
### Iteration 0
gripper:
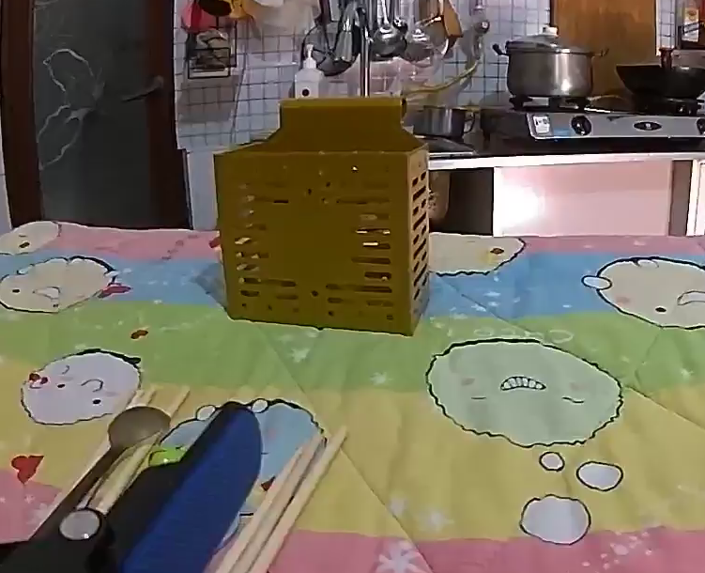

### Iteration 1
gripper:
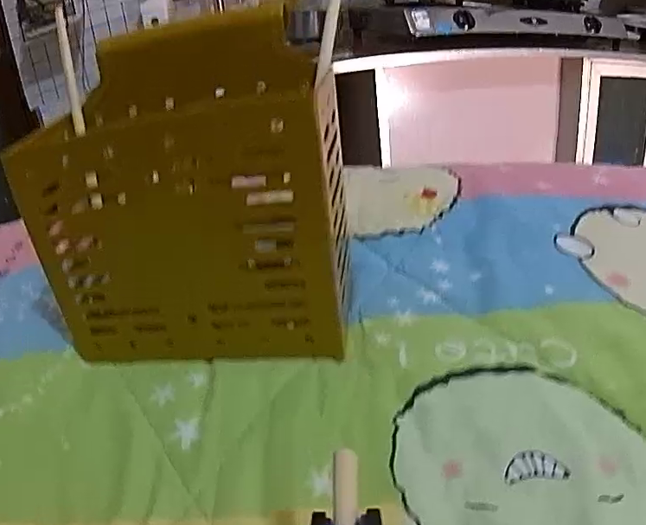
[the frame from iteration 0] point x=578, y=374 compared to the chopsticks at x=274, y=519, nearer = chopsticks at x=274, y=519
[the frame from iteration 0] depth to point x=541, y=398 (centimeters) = 31.1

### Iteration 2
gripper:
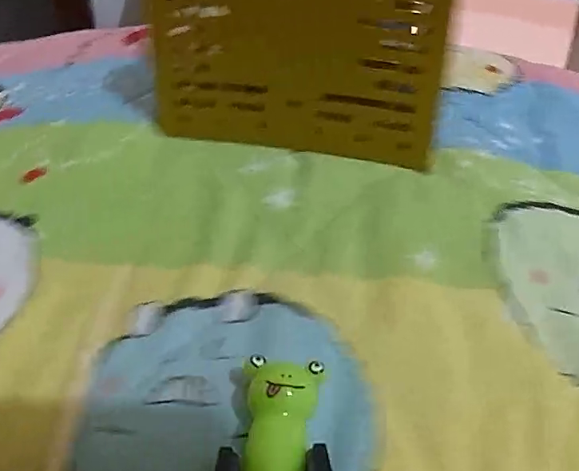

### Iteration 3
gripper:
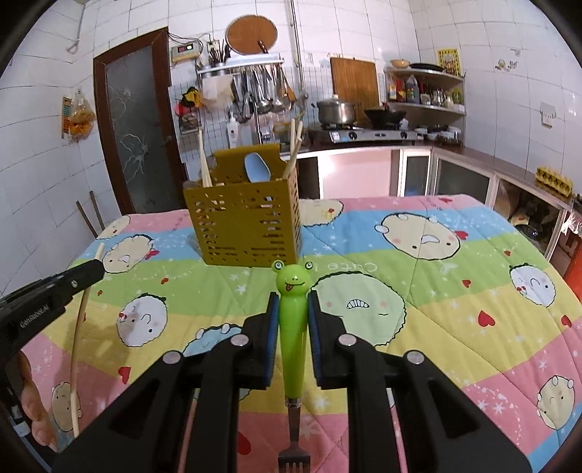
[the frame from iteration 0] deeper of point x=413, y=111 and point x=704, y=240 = point x=413, y=111
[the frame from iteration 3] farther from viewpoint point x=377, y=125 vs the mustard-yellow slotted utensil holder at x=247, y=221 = point x=377, y=125
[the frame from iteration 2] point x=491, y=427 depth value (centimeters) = 13.4
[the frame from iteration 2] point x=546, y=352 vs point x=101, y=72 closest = point x=546, y=352
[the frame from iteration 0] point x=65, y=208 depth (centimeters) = 174.2
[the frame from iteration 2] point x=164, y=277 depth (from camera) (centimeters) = 18.4
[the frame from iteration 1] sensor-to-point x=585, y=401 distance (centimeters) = 20.8
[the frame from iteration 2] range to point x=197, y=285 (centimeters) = 18.0
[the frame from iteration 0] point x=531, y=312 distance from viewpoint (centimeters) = 42.0
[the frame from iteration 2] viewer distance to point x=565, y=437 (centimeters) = 13.0
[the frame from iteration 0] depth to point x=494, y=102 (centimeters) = 160.4
